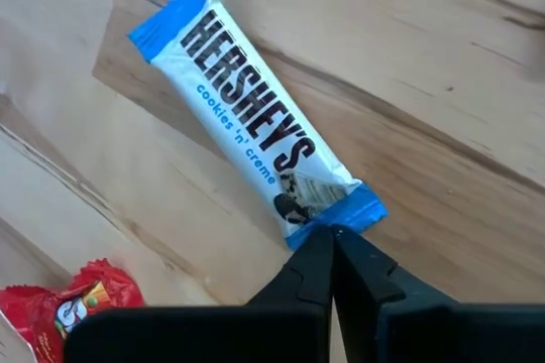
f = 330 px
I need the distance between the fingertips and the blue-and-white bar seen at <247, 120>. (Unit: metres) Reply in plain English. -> Distance from the claw tips to the blue-and-white bar seen at <247, 120> is estimated at 0.047 metres.
